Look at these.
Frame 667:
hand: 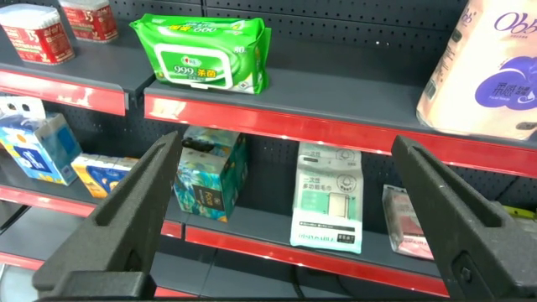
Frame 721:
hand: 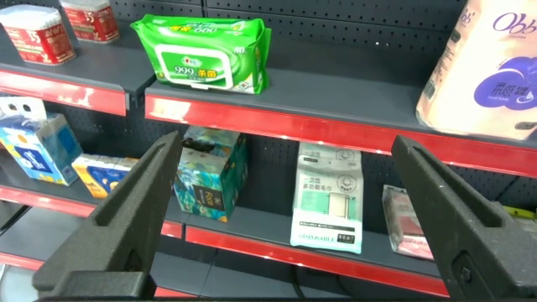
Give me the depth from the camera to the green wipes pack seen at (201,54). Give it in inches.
Looking through the camera, the green wipes pack seen at (201,54) is about 15.1 inches away.
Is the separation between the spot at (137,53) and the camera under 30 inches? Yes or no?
Yes
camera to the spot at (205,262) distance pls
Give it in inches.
Judging by eye, the spot at (205,262) is 37.1 inches from the camera.
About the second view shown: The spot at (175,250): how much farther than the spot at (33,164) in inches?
Relative to the camera, the spot at (175,250) is deeper than the spot at (33,164) by 10.4 inches.
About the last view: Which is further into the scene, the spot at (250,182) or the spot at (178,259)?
Of the pair the spot at (250,182) and the spot at (178,259), the one farther out is the spot at (178,259).
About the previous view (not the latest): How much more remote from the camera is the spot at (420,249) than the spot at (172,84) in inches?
The additional distance from the camera to the spot at (420,249), beyond the spot at (172,84), is 8.3 inches.
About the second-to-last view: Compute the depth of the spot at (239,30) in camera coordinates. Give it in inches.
The depth of the spot at (239,30) is 15.1 inches.
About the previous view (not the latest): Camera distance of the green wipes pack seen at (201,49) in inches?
The estimated depth of the green wipes pack seen at (201,49) from the camera is 14.9 inches.
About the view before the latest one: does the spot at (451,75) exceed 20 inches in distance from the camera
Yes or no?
No
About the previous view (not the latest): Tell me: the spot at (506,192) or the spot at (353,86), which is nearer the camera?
Weighing the spot at (506,192) against the spot at (353,86) for camera distance, the nearer is the spot at (353,86).
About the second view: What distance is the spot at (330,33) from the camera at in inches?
The spot at (330,33) lies at roughly 23.2 inches from the camera.
